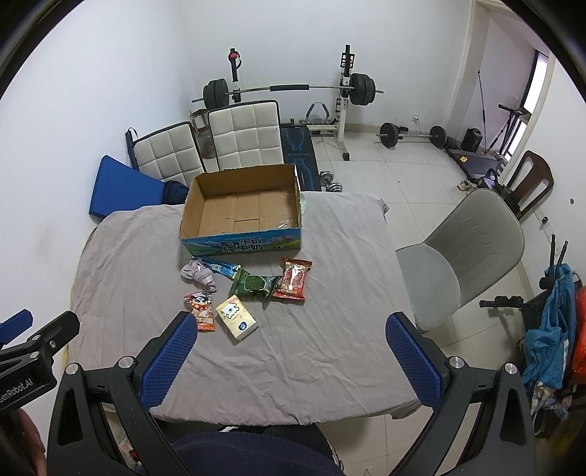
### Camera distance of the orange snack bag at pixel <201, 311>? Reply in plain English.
It's roughly 52.3 centimetres from the lens.

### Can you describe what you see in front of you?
I see a cloth-covered table with an open cardboard box and several colourful packets on it, in a white room with chairs and exercise equipment, and black gripper arms with blue pads in the foreground.

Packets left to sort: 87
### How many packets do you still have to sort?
I still have 87 packets to sort.

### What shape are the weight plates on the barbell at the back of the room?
The weight plates are round, like discs.

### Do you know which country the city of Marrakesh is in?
It's in Morocco.

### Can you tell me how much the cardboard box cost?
I can't tell its price.

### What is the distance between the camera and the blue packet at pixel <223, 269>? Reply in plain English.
Roughly 60.8 centimetres from the viewpoint.

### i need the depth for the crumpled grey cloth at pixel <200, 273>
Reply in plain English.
Roughly 56.9 centimetres.

